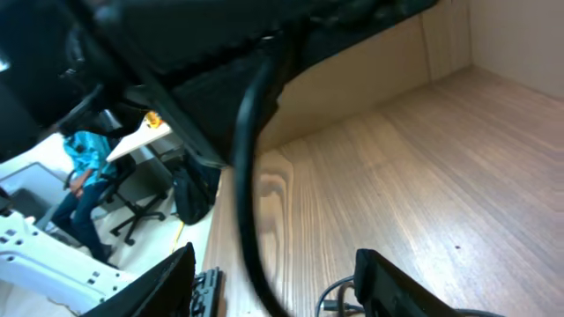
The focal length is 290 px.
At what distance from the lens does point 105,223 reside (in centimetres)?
270.2

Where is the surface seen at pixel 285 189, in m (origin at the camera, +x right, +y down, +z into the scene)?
(0.014, 0.080, 0.709)

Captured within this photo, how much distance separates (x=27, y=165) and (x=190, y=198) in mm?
1516

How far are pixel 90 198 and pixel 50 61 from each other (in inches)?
92.07

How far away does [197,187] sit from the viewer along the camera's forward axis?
201.6 centimetres

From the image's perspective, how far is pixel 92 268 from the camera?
352mm

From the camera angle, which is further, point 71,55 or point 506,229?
point 506,229

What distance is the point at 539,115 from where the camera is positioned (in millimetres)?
543

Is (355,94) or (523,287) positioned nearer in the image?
(523,287)

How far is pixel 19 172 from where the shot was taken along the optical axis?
234.3cm

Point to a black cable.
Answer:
(245, 176)

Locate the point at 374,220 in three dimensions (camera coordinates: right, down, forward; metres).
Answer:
(0.174, 0.116, 0.524)

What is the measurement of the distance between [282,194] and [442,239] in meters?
0.359

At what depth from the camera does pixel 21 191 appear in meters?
2.392

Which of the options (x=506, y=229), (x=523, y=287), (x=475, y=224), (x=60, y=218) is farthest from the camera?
(x=60, y=218)

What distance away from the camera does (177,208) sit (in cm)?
210.2

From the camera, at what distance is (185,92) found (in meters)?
0.087

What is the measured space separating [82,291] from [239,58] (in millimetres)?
380
